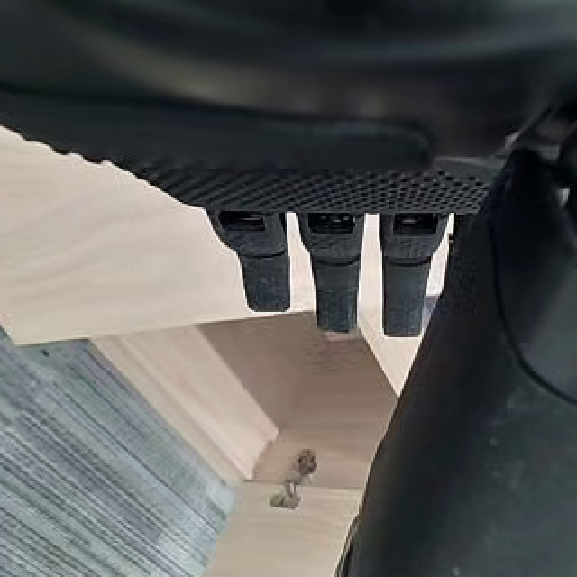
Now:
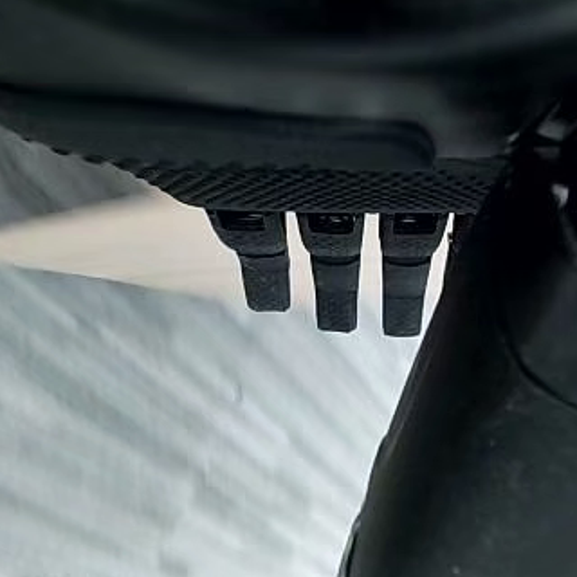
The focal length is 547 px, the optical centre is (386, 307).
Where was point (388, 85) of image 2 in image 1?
on the gripper
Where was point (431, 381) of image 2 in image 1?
on the gripper
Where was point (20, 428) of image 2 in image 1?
out of view
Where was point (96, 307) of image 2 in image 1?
[104, 547]
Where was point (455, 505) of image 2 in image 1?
on the gripper
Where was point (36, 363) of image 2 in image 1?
out of view
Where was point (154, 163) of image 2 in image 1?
on the gripper
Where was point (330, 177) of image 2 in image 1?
on the gripper
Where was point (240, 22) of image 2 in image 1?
on the gripper
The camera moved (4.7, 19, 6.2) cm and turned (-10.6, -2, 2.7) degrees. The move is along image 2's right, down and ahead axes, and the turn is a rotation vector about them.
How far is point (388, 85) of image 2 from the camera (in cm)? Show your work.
Same point in image 1: it moves with the camera, so can't triangulate
Depth by eye ≈ 5.6 cm
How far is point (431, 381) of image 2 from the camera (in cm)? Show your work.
Same point in image 1: it moves with the camera, so can't triangulate
Depth by eye ≈ 6.7 cm
